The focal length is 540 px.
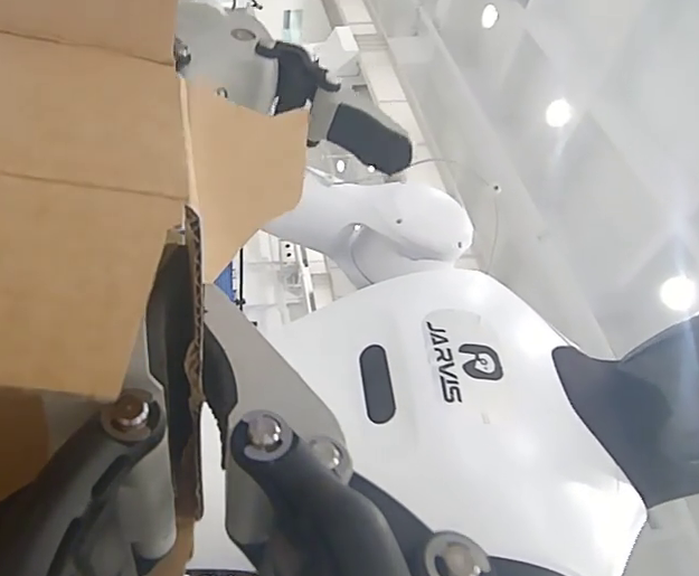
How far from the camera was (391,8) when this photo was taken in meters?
6.519

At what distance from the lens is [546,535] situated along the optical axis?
1.344ft

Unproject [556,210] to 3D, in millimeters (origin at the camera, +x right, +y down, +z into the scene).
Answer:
(1666, -637, 4994)

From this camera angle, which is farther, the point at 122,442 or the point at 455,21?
the point at 455,21

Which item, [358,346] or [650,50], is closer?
[358,346]

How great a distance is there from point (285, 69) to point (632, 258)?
467.5cm

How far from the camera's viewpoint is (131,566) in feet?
0.280

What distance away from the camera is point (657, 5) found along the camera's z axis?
13.703 feet

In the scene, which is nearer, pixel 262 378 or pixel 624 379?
pixel 262 378

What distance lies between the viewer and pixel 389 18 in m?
6.574

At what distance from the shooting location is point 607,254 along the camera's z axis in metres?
4.612

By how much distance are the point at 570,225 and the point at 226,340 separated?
511.3 cm

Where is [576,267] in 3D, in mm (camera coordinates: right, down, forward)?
(1767, -160, 4857)

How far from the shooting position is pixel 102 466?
0.077 meters

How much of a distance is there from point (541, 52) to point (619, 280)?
2003 mm

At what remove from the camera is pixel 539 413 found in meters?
0.445

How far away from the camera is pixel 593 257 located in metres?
4.713

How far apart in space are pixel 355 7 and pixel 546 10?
8.635ft

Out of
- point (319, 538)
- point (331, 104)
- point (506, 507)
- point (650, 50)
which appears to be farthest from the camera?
point (650, 50)

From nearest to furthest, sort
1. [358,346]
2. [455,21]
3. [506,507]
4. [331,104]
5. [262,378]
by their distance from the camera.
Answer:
[262,378], [331,104], [506,507], [358,346], [455,21]

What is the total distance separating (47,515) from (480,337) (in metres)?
0.420

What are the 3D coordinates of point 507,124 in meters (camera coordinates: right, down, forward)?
(1.399, -1.486, 5.392)

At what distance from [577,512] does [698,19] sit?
450.3 centimetres
